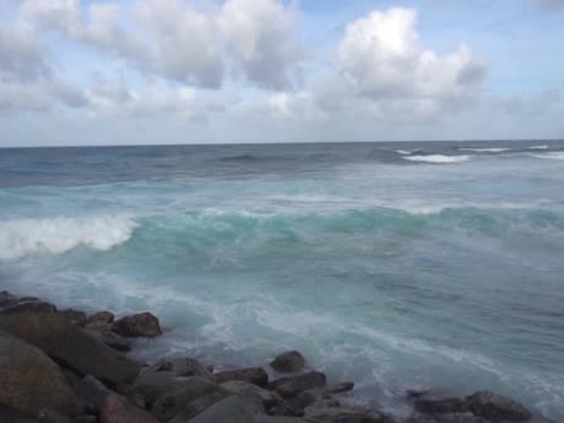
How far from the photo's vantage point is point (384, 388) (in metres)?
6.00

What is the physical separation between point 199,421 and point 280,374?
9.29ft

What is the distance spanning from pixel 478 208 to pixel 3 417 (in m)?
16.1

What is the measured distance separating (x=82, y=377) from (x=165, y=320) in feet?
11.1

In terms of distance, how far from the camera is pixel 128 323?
7480 mm

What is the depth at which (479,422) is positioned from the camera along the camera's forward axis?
5296 millimetres

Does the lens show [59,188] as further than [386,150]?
No

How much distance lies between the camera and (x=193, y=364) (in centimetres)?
608

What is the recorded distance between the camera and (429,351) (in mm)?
6997

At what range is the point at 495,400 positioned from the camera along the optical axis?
549 cm

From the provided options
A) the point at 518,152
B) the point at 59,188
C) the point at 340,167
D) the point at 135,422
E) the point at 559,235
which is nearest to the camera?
the point at 135,422

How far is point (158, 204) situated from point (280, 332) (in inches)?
485

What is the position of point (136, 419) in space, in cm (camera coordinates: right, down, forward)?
(-112, 161, 394)

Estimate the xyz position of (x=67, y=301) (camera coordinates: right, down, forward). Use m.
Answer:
(-3.85, 1.61, 9.10)

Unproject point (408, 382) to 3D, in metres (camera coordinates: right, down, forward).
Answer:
(1.48, 2.01, 6.15)

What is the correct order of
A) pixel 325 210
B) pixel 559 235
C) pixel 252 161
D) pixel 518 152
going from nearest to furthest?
pixel 559 235
pixel 325 210
pixel 252 161
pixel 518 152

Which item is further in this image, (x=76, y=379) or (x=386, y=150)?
(x=386, y=150)

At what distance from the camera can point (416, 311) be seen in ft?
27.9

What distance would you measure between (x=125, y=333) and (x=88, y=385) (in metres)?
2.97

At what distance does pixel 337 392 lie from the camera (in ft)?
19.0

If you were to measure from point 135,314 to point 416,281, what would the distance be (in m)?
5.29

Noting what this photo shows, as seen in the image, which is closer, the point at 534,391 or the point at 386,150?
the point at 534,391

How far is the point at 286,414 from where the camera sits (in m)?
5.04
